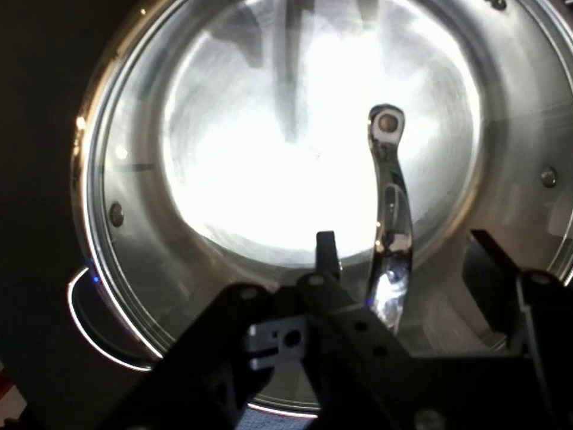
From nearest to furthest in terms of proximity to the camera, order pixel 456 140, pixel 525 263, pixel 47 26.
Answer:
pixel 525 263
pixel 47 26
pixel 456 140

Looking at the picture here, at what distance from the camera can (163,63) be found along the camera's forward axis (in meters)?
0.270

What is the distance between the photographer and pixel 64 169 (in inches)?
12.21

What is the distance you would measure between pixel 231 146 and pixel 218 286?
0.333 ft

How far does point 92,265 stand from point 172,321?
0.059 metres

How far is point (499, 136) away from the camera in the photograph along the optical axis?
0.948 ft

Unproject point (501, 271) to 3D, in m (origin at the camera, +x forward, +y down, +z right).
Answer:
(0.130, 0.017, 0.066)

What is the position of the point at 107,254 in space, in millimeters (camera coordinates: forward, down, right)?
(217, 19, -85)

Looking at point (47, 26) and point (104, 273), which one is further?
point (47, 26)

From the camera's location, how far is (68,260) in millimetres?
337

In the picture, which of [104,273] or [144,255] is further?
[144,255]

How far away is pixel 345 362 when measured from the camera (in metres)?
0.088

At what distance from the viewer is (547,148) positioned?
0.240m

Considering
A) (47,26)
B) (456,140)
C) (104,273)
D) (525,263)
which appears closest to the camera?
(104,273)

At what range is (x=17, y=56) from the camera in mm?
281

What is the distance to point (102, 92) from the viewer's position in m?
0.182

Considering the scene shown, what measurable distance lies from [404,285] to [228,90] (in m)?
0.190

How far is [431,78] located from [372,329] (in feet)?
0.796

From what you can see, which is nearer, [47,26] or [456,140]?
[47,26]

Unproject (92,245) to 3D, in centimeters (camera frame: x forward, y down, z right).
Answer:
(21.0, 1.4, -8.8)

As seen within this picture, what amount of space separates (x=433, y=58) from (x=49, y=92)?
0.248 metres

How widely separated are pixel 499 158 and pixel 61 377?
15.15 inches

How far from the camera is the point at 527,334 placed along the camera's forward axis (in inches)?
3.78
